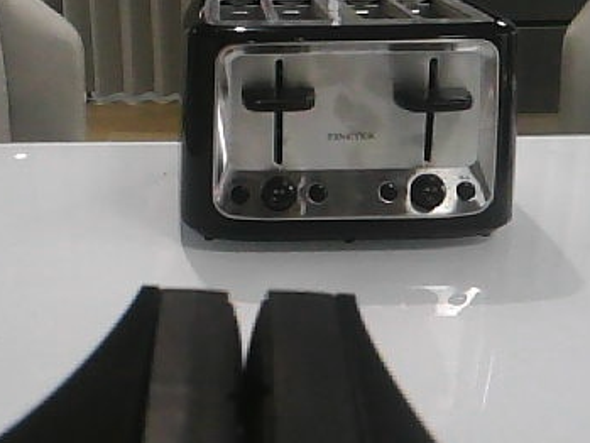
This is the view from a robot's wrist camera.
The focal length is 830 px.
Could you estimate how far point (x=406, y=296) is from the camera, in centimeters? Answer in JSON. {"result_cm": 58.8}
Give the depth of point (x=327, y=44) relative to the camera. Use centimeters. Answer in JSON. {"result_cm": 60.0}
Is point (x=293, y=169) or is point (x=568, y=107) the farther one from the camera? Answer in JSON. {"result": "point (x=568, y=107)"}
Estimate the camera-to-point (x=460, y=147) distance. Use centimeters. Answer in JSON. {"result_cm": 63.8}
